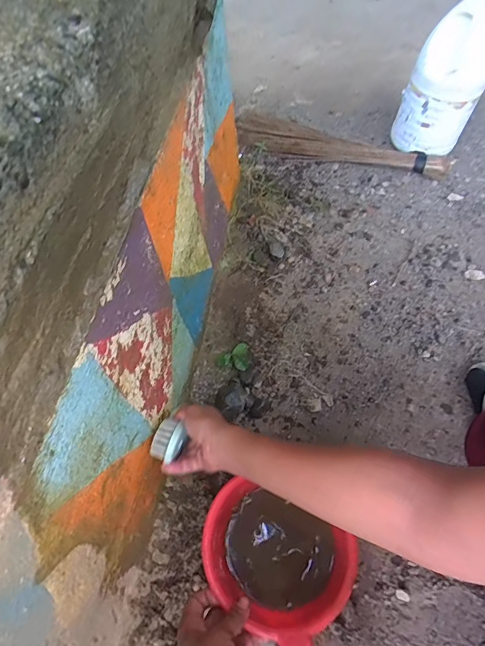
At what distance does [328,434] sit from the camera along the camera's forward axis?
2.047ft

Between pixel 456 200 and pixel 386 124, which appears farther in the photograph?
pixel 386 124

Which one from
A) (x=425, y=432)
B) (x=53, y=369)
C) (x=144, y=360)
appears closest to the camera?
(x=53, y=369)

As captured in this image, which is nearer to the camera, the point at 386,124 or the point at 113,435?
the point at 113,435

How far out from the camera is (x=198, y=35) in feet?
1.716

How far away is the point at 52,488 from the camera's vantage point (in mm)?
312

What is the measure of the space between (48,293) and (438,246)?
77.5 centimetres

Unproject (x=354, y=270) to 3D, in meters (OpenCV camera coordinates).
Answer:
(0.226, -0.106, 0.791)

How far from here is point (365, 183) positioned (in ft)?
3.065

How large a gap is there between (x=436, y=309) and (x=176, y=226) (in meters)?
0.505

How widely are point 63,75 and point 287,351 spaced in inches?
21.04

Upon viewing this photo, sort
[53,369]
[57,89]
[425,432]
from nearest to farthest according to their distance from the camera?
[57,89] < [53,369] < [425,432]

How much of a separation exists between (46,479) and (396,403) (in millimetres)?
529

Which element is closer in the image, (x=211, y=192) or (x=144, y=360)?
(x=144, y=360)

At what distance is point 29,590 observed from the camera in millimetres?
298

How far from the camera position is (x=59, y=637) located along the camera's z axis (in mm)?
352

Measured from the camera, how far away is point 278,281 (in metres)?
0.785

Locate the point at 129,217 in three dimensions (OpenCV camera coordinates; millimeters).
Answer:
(-110, -103, 380)

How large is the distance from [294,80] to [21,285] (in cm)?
122.9

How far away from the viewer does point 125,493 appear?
45.2 centimetres

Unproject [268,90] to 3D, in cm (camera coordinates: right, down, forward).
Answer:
(7.2, -65.8, 110.7)

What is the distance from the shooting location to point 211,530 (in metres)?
0.473

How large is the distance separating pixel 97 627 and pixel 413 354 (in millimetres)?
594
